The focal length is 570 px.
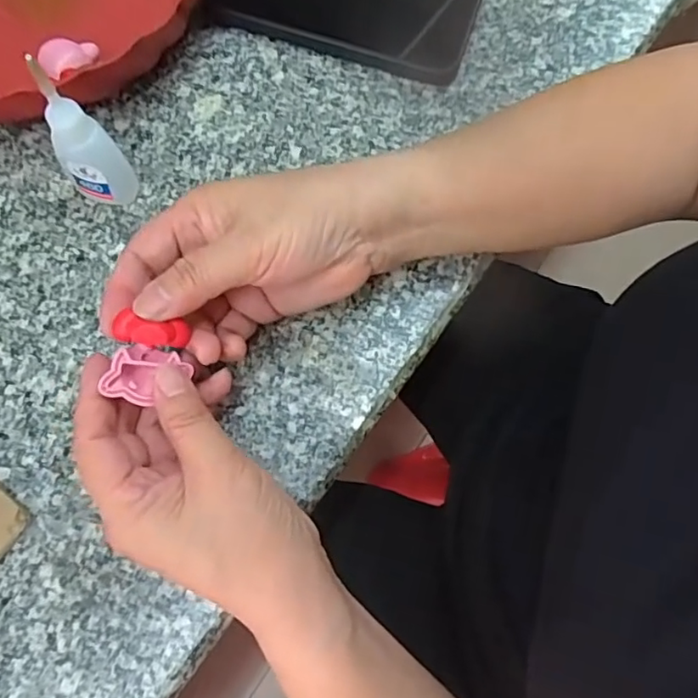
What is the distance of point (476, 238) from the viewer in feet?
0.958

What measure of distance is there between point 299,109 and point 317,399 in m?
0.177

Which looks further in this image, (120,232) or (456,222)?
(120,232)

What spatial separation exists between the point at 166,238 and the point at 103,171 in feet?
0.240

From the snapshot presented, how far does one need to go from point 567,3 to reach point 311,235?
26.7 cm

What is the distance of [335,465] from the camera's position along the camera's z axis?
0.929 feet

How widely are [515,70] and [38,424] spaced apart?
34.2 cm

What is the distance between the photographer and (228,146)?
335 mm

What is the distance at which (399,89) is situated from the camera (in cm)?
35.1

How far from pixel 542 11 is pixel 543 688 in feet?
1.251

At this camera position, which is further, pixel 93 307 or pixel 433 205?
pixel 93 307

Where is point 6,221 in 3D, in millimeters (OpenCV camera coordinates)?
(-191, -71, 316)

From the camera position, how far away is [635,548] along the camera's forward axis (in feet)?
0.624

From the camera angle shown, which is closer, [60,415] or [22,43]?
[60,415]

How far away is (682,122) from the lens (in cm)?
28.3

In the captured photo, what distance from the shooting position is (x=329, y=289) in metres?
0.272

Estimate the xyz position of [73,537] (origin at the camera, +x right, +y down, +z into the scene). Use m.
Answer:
(-0.134, 0.092, 0.267)

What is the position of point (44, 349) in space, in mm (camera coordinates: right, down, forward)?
(-160, 1, 294)

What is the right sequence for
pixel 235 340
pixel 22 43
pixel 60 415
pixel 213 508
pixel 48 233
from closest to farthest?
pixel 213 508, pixel 235 340, pixel 60 415, pixel 48 233, pixel 22 43

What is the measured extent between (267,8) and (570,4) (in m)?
0.192

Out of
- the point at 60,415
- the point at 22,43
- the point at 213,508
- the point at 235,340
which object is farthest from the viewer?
the point at 22,43

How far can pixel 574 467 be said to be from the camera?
241 millimetres

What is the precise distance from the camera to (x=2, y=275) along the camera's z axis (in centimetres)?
30.6
